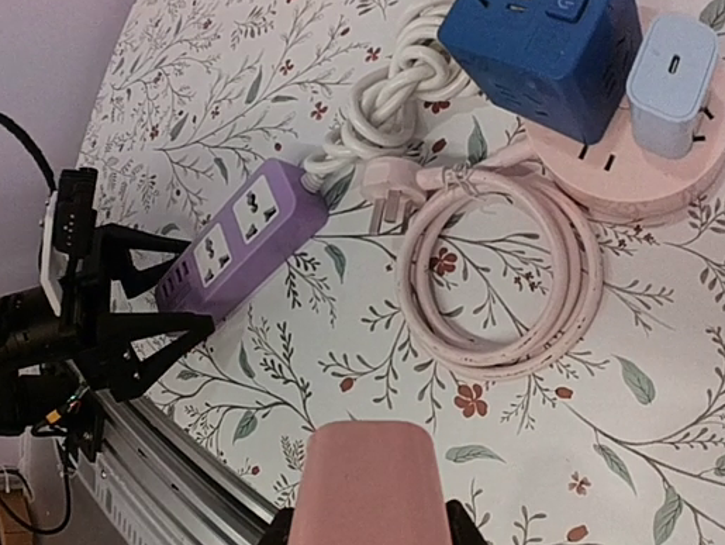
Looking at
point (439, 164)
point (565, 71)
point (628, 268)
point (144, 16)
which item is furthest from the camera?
point (144, 16)

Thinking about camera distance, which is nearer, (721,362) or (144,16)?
(721,362)

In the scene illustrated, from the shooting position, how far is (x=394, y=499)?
70mm

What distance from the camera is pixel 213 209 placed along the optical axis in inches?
14.84

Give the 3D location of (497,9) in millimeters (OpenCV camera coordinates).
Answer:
(50, -97, 155)

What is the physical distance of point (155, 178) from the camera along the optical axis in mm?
445

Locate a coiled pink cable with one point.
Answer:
(501, 356)

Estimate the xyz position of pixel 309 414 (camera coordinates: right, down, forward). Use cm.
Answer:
(-3.4, 8.9, 29.2)

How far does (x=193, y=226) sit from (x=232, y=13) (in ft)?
0.710

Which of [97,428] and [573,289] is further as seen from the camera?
[97,428]

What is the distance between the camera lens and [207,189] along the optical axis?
385mm

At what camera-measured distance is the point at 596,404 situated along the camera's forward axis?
0.647ft

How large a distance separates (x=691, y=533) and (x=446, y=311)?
0.168m

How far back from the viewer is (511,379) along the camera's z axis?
22.3 cm

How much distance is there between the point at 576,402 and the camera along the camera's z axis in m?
0.203

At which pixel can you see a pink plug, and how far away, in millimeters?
[373,499], 70 millimeters

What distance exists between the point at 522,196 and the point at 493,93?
0.050 meters

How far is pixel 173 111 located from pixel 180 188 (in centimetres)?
9.7

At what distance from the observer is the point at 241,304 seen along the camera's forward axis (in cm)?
34.1
